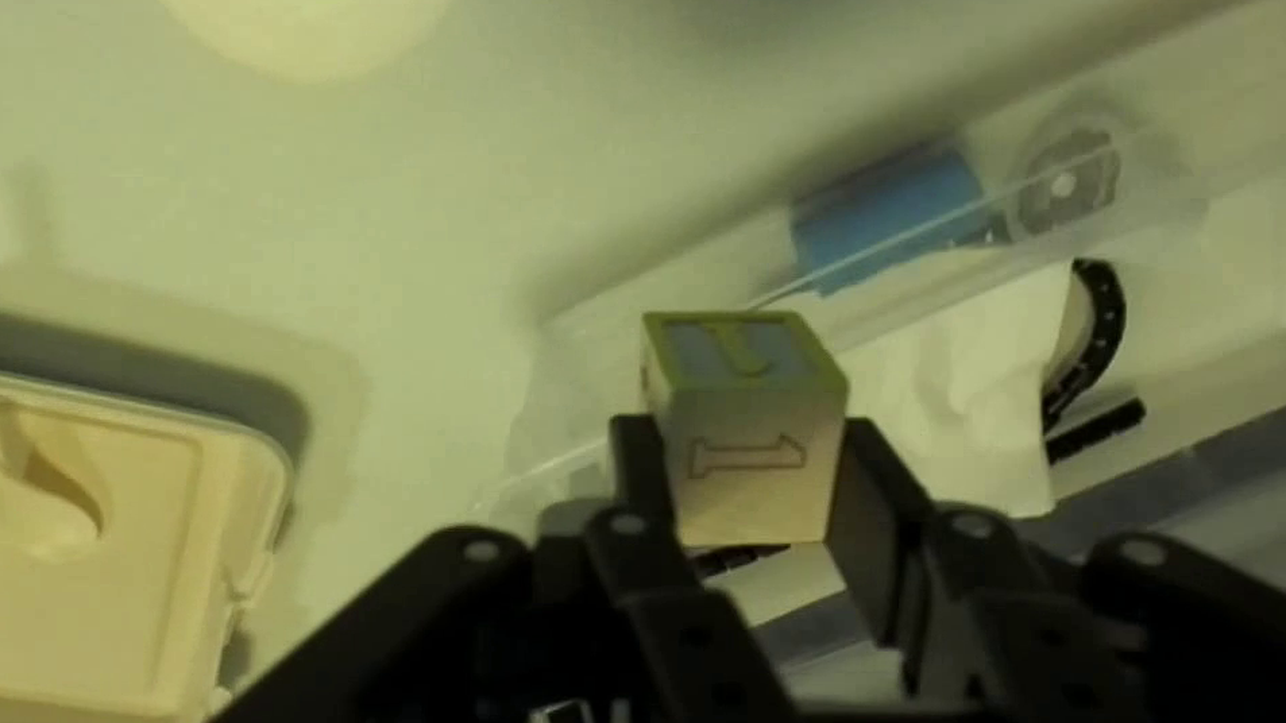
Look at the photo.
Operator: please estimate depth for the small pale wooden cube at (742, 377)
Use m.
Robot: 0.154 meters or so.
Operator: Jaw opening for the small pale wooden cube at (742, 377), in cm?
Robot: Close to 2.9 centimeters.
